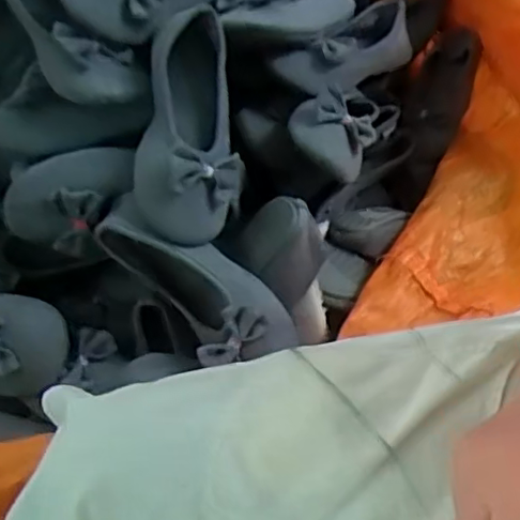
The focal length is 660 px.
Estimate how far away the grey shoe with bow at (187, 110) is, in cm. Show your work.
Edge pixels: (190, 9), (190, 246)
Physical span ≈ 23.5 cm
Span in the image = 246 - 9 = 237 px
Distance from the camera = focal length × physical span / span in the image = 660 × 23.5 / 237 = 65.4 cm
